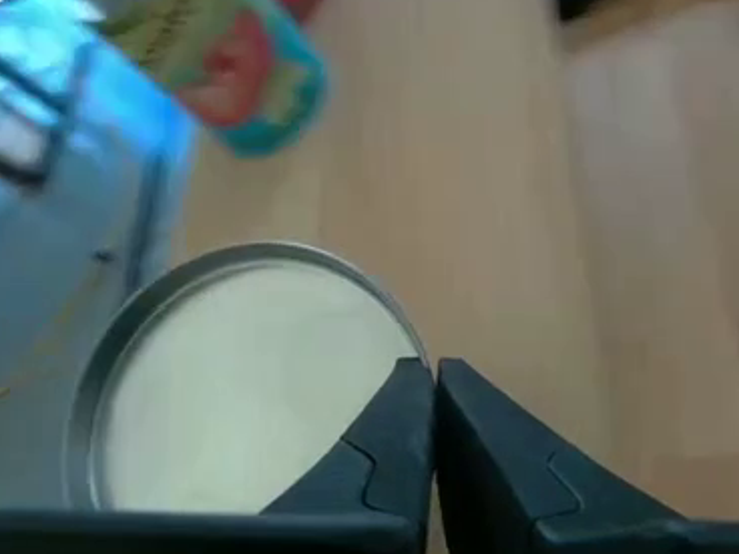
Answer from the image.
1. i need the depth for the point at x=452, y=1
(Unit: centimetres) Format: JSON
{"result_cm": 29.5}
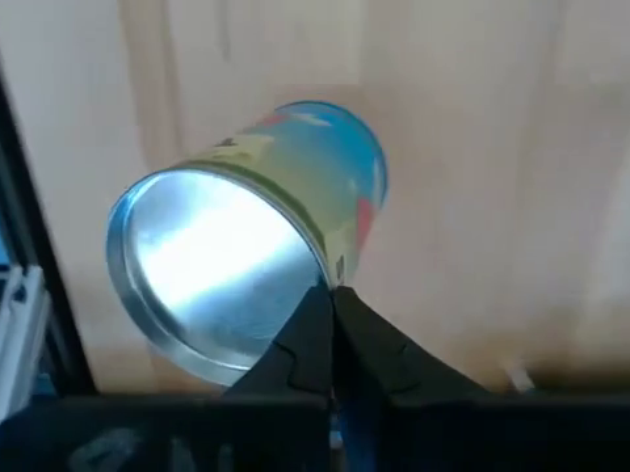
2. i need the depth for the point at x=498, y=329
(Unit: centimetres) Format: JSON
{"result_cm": 27.7}
